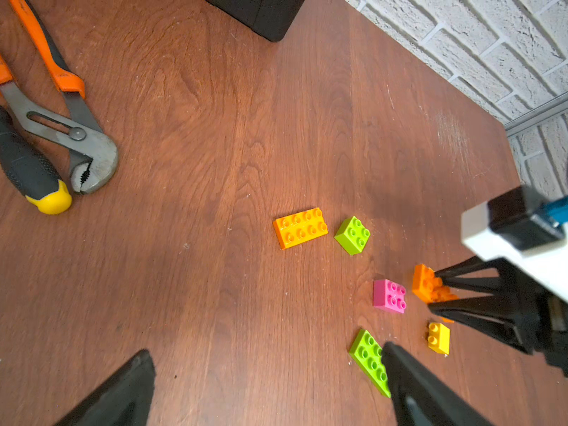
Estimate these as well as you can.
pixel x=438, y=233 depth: 41.4 cm
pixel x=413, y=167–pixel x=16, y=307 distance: 51.8 cm
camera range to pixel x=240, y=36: 33.5 cm
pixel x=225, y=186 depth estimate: 25.7 cm
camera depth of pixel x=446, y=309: 26.8 cm
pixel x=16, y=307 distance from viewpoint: 15.5 cm
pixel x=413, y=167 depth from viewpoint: 43.6 cm
